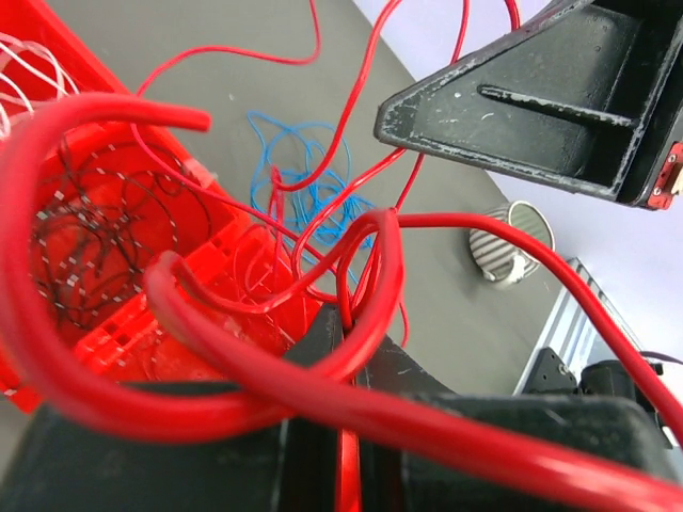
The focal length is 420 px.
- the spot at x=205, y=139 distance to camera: 16.3 inches.
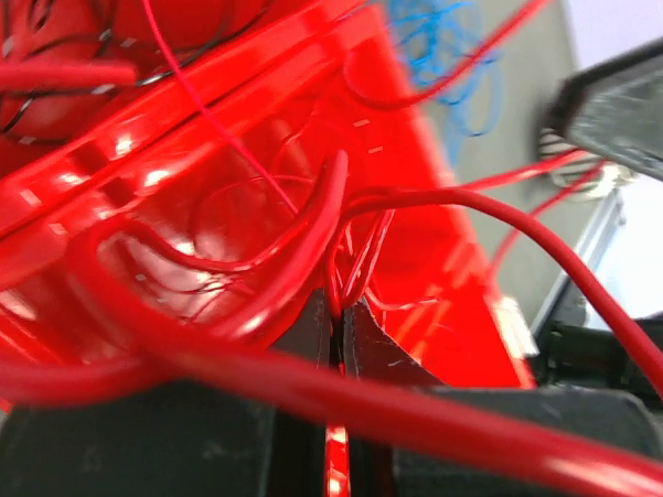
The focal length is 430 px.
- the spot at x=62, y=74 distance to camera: 6.2 inches.
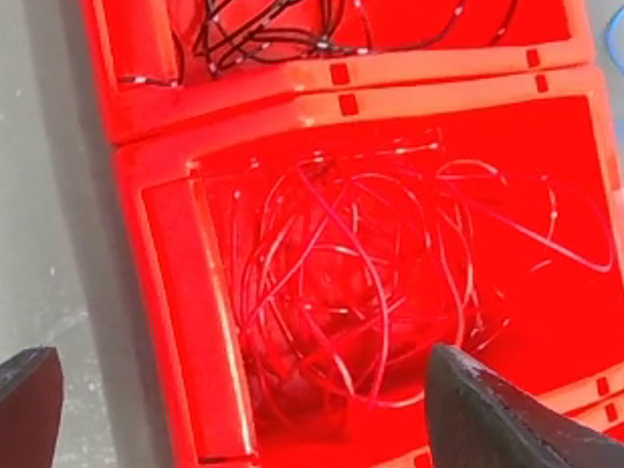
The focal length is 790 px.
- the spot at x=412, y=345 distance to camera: 13.4 inches.
